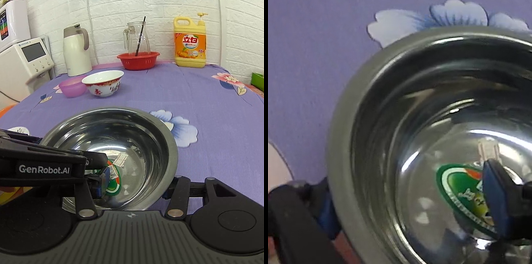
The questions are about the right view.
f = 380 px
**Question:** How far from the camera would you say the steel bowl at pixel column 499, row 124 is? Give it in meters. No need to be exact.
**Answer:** 0.18 meters.

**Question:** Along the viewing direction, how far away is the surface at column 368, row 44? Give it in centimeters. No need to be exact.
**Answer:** 25 centimeters.

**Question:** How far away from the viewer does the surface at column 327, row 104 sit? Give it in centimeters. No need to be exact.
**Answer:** 22 centimeters.

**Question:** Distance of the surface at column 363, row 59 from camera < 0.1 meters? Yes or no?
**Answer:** No.

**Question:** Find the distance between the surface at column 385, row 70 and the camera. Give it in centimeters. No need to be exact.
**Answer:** 15 centimeters.

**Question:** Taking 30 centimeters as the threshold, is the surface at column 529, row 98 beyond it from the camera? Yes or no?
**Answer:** No.

